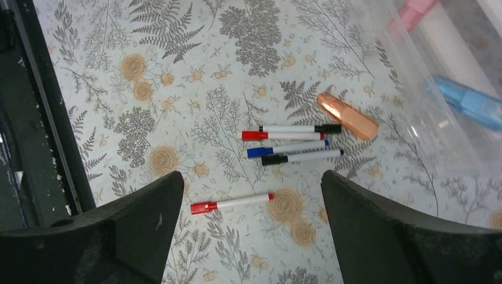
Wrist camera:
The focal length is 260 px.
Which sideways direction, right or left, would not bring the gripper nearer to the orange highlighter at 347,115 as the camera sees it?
left
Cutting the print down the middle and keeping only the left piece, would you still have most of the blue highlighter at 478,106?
no
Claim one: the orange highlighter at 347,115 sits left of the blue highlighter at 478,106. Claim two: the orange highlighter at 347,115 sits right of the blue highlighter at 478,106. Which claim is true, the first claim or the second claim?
the first claim
